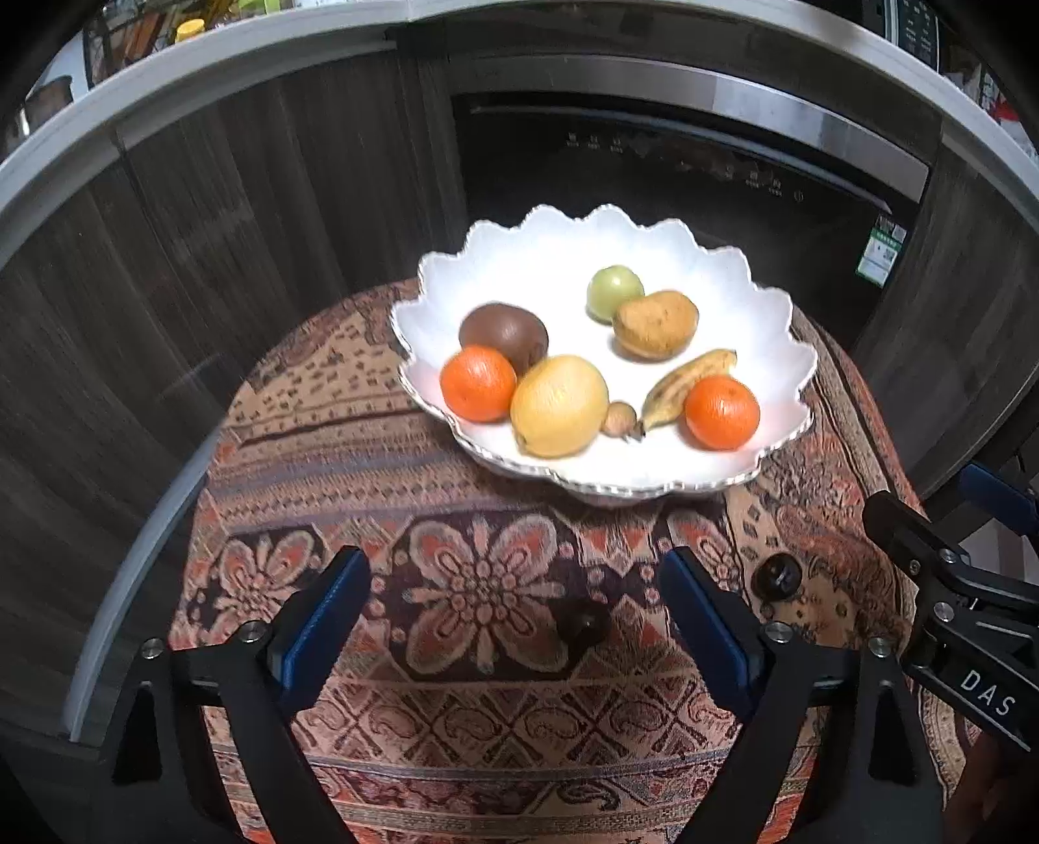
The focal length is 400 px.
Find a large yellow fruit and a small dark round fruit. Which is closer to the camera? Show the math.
Large yellow fruit: at (560, 400), depth ≈ 21.1 cm
Small dark round fruit: at (510, 329), depth ≈ 25.0 cm
Depths: 21.1 < 25.0
Closer to the camera: large yellow fruit
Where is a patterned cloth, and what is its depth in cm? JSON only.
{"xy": [456, 719], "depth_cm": 16.7}
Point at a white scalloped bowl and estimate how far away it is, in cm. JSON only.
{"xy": [539, 265], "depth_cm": 32.2}
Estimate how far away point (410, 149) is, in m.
0.43
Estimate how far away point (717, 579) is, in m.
0.20
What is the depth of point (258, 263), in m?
0.33
